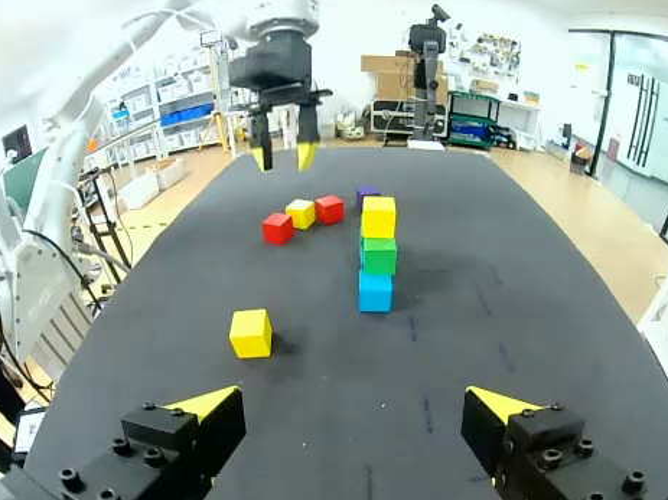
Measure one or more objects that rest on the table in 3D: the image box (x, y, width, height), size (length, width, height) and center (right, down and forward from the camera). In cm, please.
blue cube: [359, 271, 35, 42], [3.0, 2.0, 3.1], [4.0, 4.3, 28.8] cm

